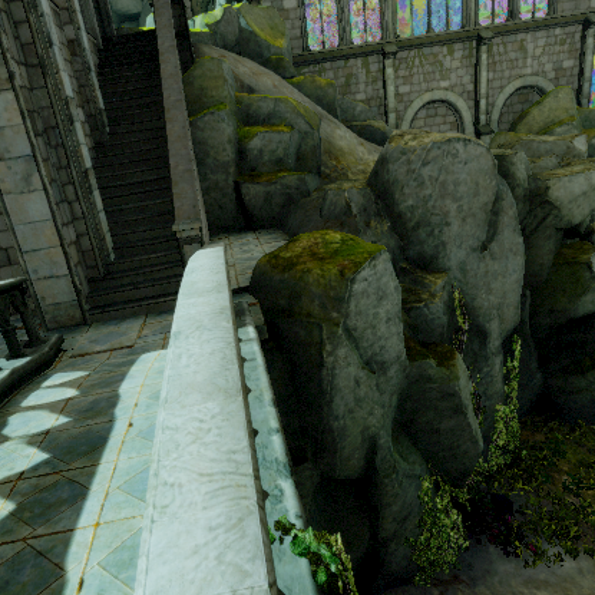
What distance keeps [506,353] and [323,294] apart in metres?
7.38

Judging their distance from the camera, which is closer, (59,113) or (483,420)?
(59,113)

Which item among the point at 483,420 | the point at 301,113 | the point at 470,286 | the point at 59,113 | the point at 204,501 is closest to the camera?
the point at 204,501

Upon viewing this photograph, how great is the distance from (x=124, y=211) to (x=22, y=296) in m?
3.75

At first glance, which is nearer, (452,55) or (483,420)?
(483,420)

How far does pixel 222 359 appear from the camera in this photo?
2178mm

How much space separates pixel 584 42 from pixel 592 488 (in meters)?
23.4

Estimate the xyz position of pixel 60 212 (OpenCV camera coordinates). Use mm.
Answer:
(-4308, -1527, 8023)

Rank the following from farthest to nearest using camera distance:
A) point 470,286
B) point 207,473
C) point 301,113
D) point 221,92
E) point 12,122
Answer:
1. point 301,113
2. point 221,92
3. point 470,286
4. point 12,122
5. point 207,473

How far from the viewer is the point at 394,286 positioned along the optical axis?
27.6ft

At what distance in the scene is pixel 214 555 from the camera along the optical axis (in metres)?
1.25

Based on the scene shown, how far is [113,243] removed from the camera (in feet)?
31.5

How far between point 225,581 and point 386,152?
421 inches

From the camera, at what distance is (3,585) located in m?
2.80

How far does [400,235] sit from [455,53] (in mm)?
17972

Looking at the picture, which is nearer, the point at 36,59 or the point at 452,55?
the point at 36,59

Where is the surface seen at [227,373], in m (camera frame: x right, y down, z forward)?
(-0.33, 0.35, 2.06)

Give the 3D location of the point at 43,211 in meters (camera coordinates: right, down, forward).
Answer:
(-4.43, -1.49, 7.68)

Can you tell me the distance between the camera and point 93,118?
1099 centimetres

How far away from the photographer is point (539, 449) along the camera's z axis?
12.5 meters

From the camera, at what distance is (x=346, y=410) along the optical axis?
25.0 feet

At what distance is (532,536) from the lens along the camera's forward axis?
10287 millimetres

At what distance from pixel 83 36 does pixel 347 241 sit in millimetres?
8202
